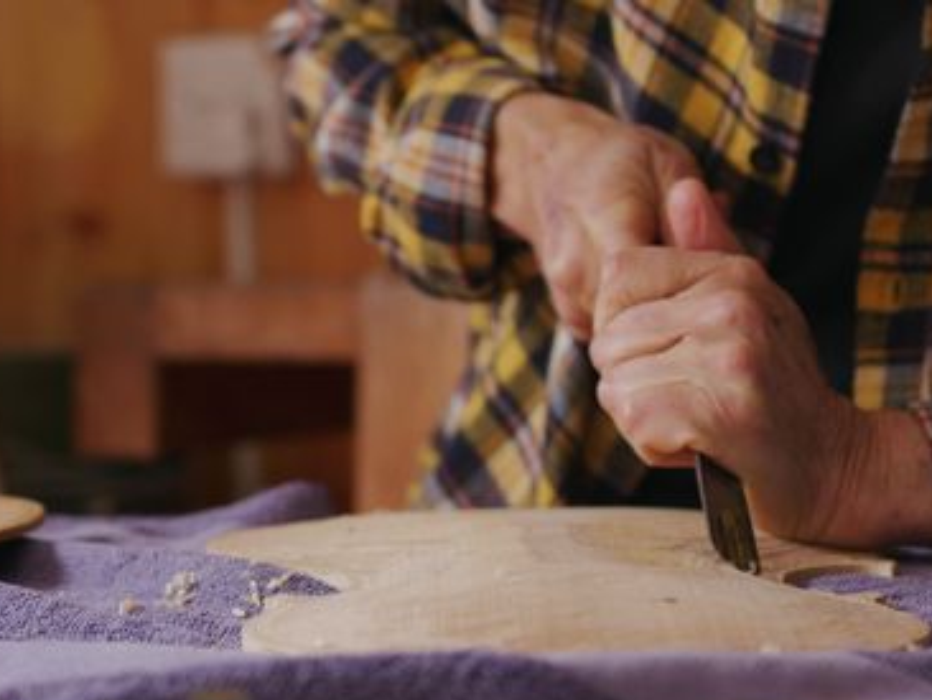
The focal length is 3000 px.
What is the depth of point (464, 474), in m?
1.92
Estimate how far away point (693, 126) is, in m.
1.78
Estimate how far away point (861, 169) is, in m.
1.78
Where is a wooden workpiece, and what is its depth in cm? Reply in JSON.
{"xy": [556, 586], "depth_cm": 124.7}
